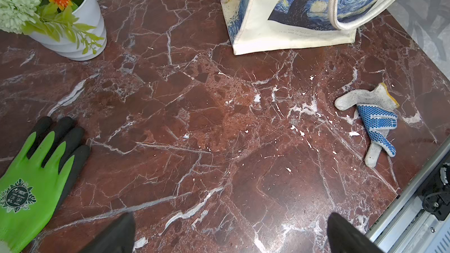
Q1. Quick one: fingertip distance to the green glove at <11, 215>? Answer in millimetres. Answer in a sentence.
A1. The gap from the gripper tips to the green glove at <11, 215> is around 380 millimetres.

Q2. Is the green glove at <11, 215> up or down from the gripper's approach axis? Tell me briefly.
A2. Move down.

